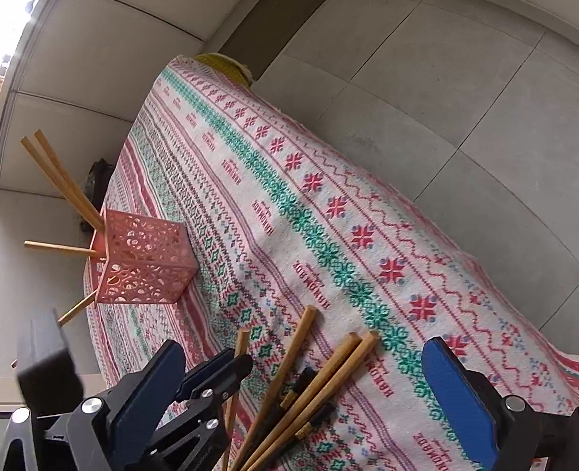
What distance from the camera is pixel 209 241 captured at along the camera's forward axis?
281 millimetres

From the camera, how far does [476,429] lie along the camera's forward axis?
5.7cm

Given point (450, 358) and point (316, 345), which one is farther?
point (316, 345)

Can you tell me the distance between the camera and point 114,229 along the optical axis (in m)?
0.239

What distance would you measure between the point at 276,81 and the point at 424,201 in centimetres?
53.1

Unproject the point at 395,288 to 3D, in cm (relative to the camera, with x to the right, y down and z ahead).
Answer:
(5.9, 2.9, 15.7)

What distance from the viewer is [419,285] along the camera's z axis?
0.148 metres

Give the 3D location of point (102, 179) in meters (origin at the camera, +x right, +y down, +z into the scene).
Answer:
(-0.633, -0.201, 0.849)

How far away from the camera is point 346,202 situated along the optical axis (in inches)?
7.38

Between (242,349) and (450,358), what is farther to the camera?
(242,349)

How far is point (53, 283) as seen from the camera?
674 millimetres

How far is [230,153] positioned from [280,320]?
0.164 m

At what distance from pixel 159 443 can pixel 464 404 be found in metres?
0.169

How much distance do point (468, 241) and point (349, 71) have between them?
44.4 cm

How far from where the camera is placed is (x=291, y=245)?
0.212 meters

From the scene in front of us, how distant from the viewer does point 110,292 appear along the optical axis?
24.1 centimetres

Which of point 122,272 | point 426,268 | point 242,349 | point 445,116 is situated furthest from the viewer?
point 445,116

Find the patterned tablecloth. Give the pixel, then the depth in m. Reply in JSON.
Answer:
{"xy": [309, 212], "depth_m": 0.205}
